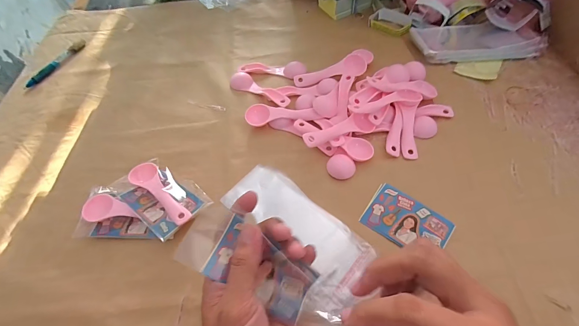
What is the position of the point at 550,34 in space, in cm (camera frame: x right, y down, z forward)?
(42.6, -20.9, 47.6)

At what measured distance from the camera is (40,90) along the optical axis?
0.493m

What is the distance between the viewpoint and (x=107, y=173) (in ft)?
1.307

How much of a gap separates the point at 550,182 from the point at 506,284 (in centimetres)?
14.9

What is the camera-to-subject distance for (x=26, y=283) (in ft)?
1.035

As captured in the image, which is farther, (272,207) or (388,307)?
(272,207)

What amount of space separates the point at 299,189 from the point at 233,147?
115mm

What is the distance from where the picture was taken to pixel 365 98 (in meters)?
0.405

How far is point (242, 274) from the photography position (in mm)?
220

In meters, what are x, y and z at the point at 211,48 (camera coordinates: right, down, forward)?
(-0.140, -0.204, 0.526)

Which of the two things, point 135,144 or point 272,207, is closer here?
point 272,207

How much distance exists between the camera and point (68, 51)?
0.543 meters

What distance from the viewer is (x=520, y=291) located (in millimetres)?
292

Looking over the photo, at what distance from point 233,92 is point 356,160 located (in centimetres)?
22.2

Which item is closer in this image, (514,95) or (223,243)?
(223,243)

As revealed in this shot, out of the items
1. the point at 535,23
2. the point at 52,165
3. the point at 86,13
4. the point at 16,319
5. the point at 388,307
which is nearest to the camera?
the point at 388,307

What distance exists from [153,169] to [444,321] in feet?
1.147

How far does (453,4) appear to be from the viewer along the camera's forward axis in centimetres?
50.1

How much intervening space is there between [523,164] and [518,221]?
0.277ft

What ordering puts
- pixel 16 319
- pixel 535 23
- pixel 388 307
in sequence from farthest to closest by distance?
pixel 535 23, pixel 16 319, pixel 388 307

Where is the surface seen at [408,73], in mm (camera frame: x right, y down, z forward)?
(179, -134, 437)

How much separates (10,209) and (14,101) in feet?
0.696

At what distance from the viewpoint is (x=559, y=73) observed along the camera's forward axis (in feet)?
1.466
